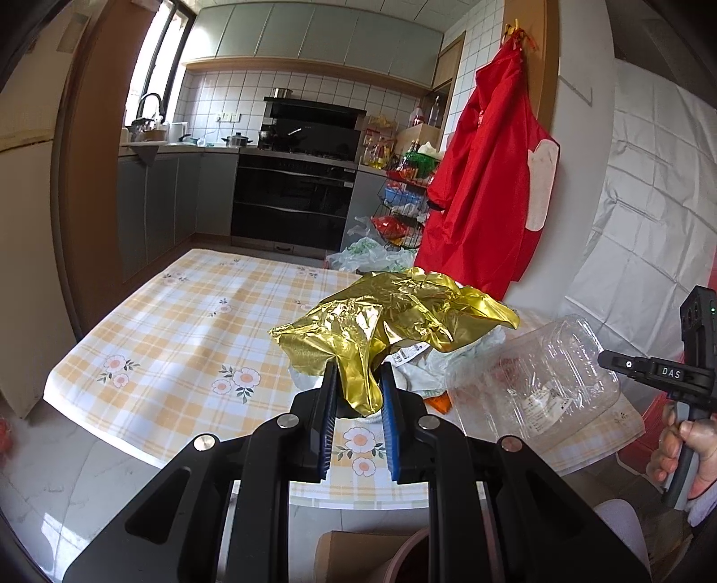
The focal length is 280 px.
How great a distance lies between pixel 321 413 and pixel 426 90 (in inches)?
101.81

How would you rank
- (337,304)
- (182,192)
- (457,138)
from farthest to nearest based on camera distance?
(182,192) → (457,138) → (337,304)

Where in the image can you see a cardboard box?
(354, 556)

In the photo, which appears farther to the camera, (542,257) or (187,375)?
(542,257)

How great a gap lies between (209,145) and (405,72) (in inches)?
67.22

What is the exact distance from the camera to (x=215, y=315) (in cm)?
44.9

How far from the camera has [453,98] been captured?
1374 mm

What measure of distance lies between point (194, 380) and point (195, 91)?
2.968 m

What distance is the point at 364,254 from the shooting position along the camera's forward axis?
56.39 inches

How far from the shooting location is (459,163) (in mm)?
728

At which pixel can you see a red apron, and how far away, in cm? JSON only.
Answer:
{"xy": [484, 202], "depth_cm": 67.0}

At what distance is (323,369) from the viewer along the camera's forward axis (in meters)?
0.131

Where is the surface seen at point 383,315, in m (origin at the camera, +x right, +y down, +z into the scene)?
(0.013, 0.008, 0.133)

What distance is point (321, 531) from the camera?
0.519 metres

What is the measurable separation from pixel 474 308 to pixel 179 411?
13.08 inches

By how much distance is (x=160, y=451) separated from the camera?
0.208m

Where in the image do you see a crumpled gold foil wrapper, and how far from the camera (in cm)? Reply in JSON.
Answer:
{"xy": [390, 316], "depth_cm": 13.6}

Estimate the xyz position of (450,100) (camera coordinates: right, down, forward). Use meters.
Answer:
(0.624, -1.319, 1.416)

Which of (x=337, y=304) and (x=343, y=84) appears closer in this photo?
(x=337, y=304)

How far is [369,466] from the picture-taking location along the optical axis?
27.2 cm
